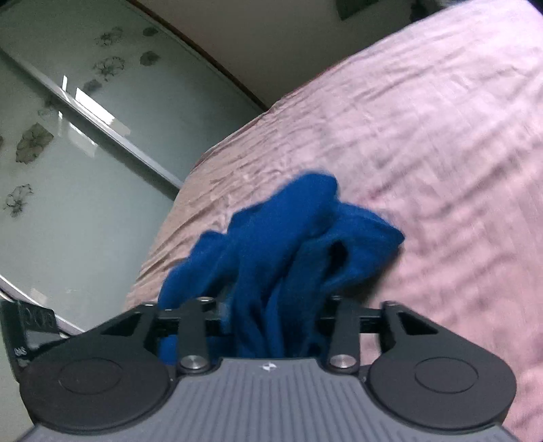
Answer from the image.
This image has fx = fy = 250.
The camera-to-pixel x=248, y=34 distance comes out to 108 cm.
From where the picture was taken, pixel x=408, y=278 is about 13 cm away.
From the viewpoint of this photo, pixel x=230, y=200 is 39 cm away.
